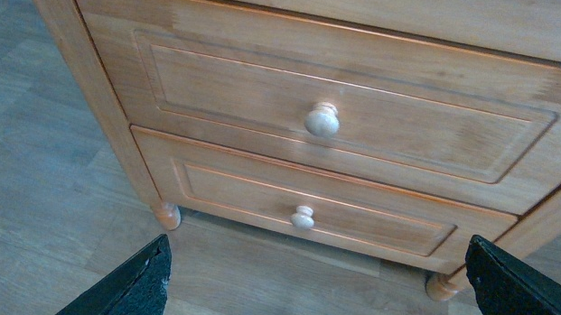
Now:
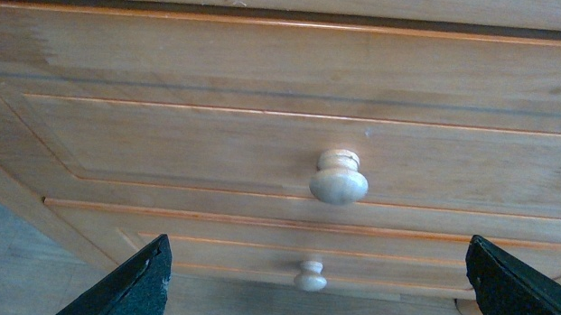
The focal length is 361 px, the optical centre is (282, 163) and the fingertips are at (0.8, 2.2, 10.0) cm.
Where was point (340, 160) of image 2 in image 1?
[325, 108]
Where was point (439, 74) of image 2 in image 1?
[377, 56]
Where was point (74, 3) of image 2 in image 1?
out of view
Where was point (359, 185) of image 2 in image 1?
[332, 121]
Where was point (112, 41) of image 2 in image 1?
[210, 18]
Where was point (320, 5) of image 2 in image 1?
[315, 11]
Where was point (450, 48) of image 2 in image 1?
[380, 41]
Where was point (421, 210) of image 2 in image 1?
[380, 161]
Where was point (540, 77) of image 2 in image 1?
[431, 63]
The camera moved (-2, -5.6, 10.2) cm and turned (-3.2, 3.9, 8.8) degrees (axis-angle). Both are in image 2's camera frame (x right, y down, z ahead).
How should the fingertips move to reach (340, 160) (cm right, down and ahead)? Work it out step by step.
In image 1: (325, 108)
Lens distortion: small
Without the rotation = (325, 108) rotated by (3.2, -3.9, -8.8) degrees = (290, 83)
Disparity in y = 83 - 160 = -77 px
Pixels from centre = 83 - 163 = -80 px
Depth = (focal length * move down - pixels from centre * move ahead) / disparity = (361 * (-5.6) - (-80) * 10.2) / (-77) = (-2021.6 - (-816)) / (-77) = -1205.6 / (-77) = 15.7 cm
Right of the camera = (x - centre x) * depth / focal length = (340 - 282) * 15.7 / 361 = 2.5 cm
Down from the camera = (y - centre y) * depth / focal length = (160 - 163) * 15.7 / 361 = -0.1 cm
From the fingertips = (right, down, depth) - fingertips = (2.5, -0.1, 15.7) - (0.8, 2.2, 10.0) = (1.7, -2.3, 5.7) cm
Would the fingertips close on that exact spot? no
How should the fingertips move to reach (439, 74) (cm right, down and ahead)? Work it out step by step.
In image 1: (377, 56)
Lens distortion: small
Without the rotation = (377, 56) rotated by (3.2, -3.9, -8.8) degrees = (334, 24)
Disparity in x = 334 - 439 = -105 px
Pixels from centre = 334 - 282 = 52 px
Depth = (focal length * move right - pixels from centre * move ahead) / disparity = (361 * (-2) - 52 * 10.2) / (-105) = (-722 - 530.4) / (-105) = -1252.4 / (-105) = 11.9 cm
Right of the camera = (x - centre x) * depth / focal length = (439 - 282) * 11.9 / 361 = 5.2 cm
Down from the camera = (y - centre y) * depth / focal length = (74 - 163) * 11.9 / 361 = -2.9 cm
From the fingertips = (right, down, depth) - fingertips = (5.2, -2.9, 11.9) - (0.8, 2.2, 10.0) = (4.4, -5.1, 1.9) cm
Would the fingertips close on that exact spot? no
